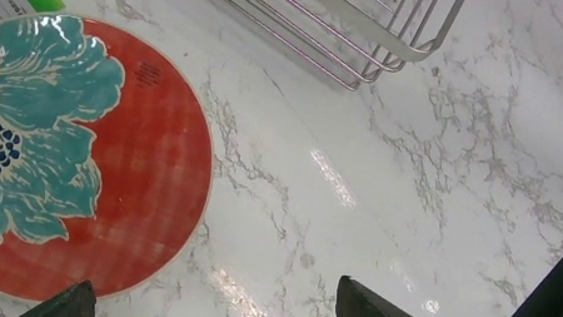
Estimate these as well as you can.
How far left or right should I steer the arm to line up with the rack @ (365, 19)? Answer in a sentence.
Seen from the wrist camera, the rack @ (365, 19) is offset from the fingertips by 0.104 meters right.

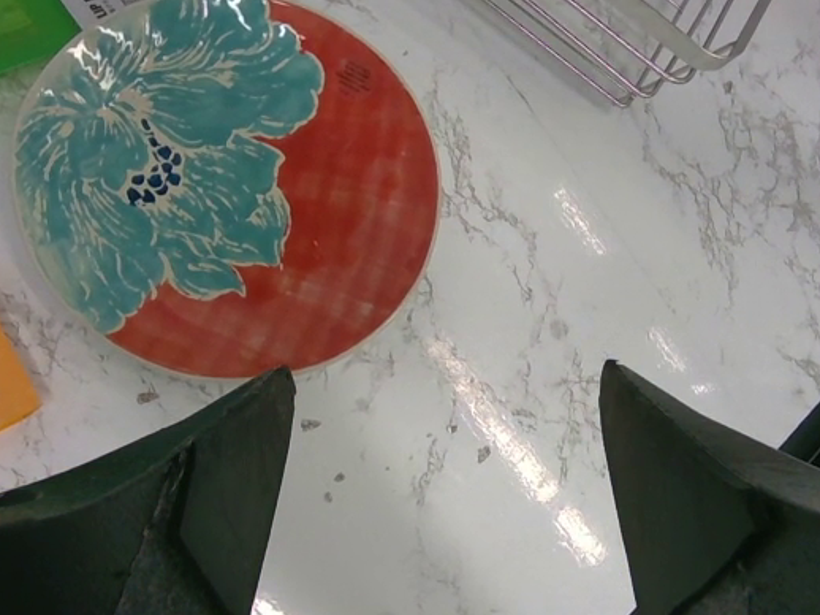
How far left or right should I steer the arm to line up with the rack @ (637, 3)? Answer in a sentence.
Seen from the wrist camera, the rack @ (637, 3) is offset from the fingertips by 0.100 meters right.

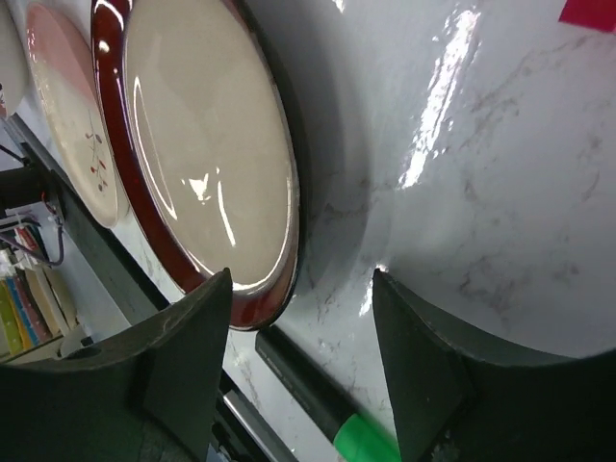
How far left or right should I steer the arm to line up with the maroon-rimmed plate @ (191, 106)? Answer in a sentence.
Seen from the wrist camera, the maroon-rimmed plate @ (191, 106) is offset from the fingertips by 0.063 meters left.

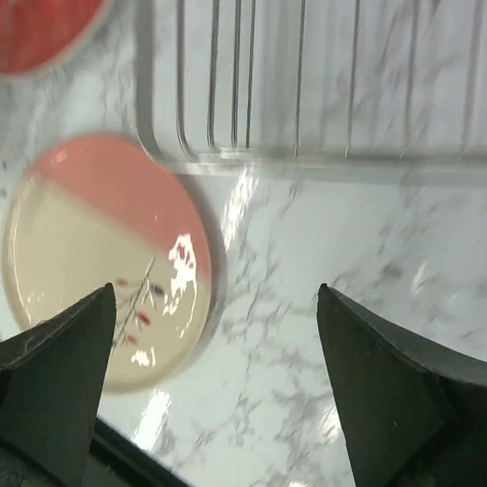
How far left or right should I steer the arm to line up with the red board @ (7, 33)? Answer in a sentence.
Seen from the wrist camera, the red board @ (7, 33) is offset from the fingertips by 0.175 meters left.

